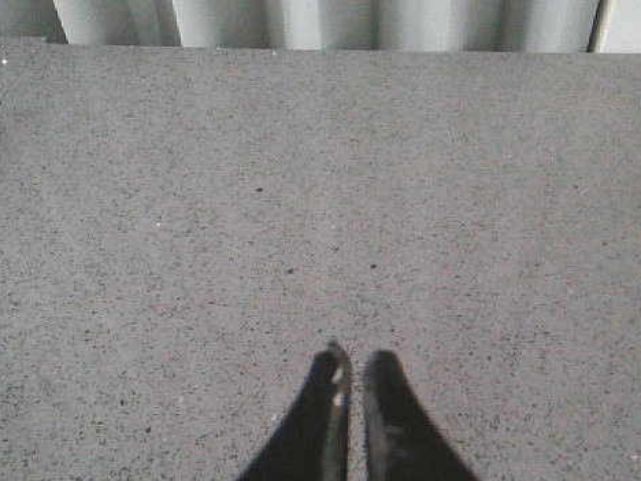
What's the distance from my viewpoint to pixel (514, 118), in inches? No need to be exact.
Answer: 23 in.
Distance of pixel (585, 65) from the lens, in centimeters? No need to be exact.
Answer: About 64 cm from the camera.
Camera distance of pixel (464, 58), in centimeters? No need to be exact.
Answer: 66 cm.
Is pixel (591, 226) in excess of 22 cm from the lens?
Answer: yes
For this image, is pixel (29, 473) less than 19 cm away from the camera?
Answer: no
